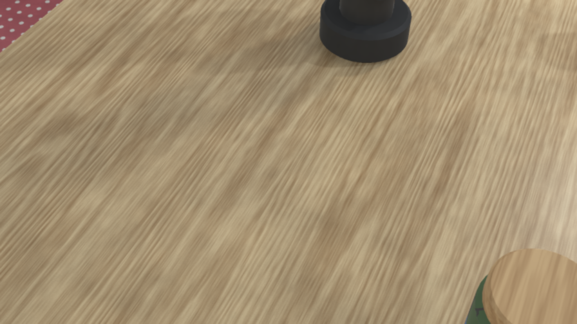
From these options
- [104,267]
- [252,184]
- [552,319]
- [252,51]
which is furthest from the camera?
[252,51]

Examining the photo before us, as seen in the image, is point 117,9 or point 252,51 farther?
point 117,9

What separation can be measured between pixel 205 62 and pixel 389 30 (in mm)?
185

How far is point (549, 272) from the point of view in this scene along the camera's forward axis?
39.0cm

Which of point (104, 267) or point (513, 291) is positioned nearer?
point (513, 291)

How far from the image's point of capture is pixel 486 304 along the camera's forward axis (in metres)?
0.384

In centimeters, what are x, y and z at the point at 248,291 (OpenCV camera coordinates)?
(-2.9, 9.6, 52.4)

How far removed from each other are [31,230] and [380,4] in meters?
0.378

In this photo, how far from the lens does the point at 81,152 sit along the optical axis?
62.1cm

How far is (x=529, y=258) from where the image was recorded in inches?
15.62

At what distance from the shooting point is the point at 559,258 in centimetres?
39.7

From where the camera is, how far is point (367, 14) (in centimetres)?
68.7

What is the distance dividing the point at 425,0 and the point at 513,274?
0.468 metres

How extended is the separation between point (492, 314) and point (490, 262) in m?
0.173

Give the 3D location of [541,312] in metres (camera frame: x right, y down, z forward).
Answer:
(0.133, 0.079, 0.373)

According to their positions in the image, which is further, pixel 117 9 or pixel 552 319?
pixel 117 9

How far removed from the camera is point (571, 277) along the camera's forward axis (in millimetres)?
388

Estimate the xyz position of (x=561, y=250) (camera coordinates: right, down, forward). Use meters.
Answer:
(0.214, 0.069, 0.553)

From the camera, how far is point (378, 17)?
692 mm

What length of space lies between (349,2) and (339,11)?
27mm

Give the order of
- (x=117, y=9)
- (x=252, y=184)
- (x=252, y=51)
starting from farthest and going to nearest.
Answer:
(x=117, y=9)
(x=252, y=51)
(x=252, y=184)

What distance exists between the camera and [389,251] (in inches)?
21.67

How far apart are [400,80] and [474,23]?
0.432 feet
